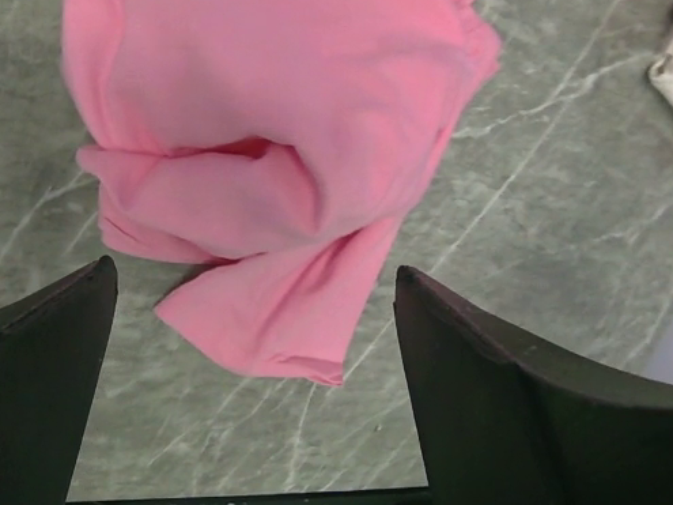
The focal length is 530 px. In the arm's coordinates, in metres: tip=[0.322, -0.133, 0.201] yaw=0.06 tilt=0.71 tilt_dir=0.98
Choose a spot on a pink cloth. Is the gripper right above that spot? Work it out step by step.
Pink cloth: at (279, 48)
Where the gripper would land: (135, 160)
Gap right in the image ≈ 0.066 m
Gap up in the image ≈ 0.056 m
Image right, in the arm's axes = (cos(yaw), sin(yaw)) = (cos(0.06), sin(0.06)) = (0.998, 0.060)
Image up, in the arm's axes = (-sin(yaw), cos(yaw)) = (-0.060, 0.998)
Move = gap right * image right + gap up * image up = 0.066 * (0.998, 0.060) + 0.056 * (-0.060, 0.998) = (0.063, 0.060) m
Target = tip + move = (0.322, -0.133) + (0.063, 0.060) = (0.385, -0.073) m
Length of the move = sqrt(0.063^2 + 0.060^2) = 0.087 m
Lined up (within 0.02 m)? 0.087 >= 0.02, so no
